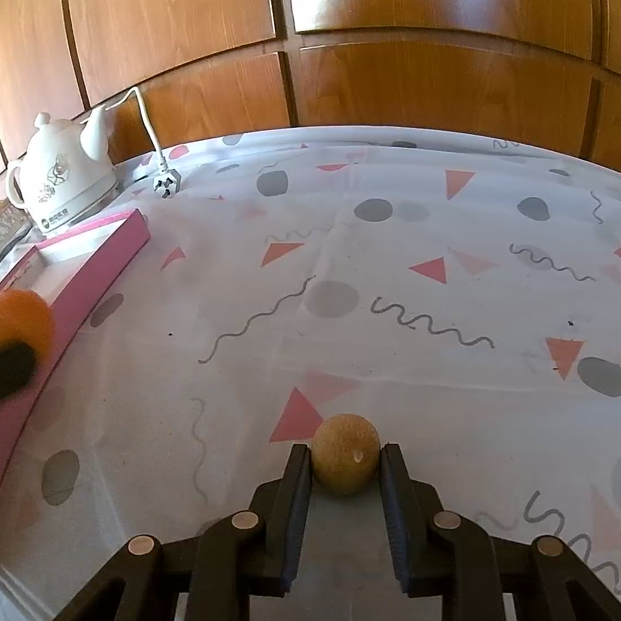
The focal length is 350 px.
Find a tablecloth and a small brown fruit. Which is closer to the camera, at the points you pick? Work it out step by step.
Tablecloth: pixel (465, 307), depth ≈ 17.7 cm
Small brown fruit: pixel (345, 453), depth ≈ 10.7 cm
Comparison: 10.7 < 17.7
Closer: small brown fruit
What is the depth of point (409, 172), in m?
0.251
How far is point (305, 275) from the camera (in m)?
0.204
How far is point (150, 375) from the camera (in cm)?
15.7
